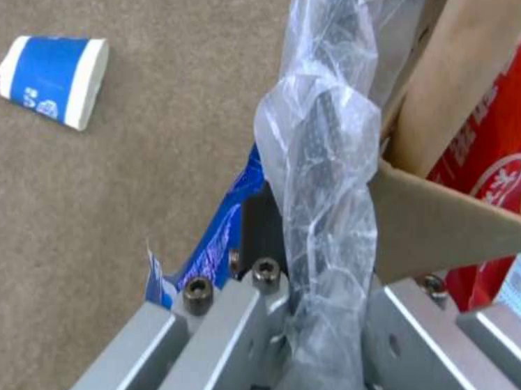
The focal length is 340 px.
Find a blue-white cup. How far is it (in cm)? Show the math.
Position in the image: (51, 75)
Edges: (8, 52), (99, 87)
Span in the image = √((99 − 8)² + (87 − 52)²) = 97 px
Actual span ≈ 12.2 cm
Depth = focal length × actual span ÷ span in the image = 340 × 12.2 ÷ 97 = 42.8 cm
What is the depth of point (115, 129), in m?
0.453
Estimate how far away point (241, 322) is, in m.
0.080
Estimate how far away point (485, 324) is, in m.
0.079
